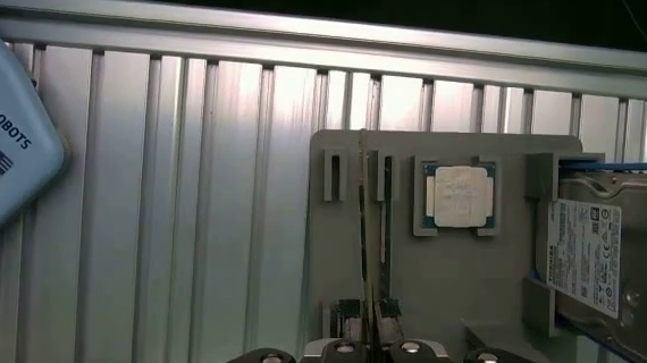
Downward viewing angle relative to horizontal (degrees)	87
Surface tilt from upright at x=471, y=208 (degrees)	89
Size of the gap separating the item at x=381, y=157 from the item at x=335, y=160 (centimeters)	1.9
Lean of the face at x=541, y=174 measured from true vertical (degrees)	0
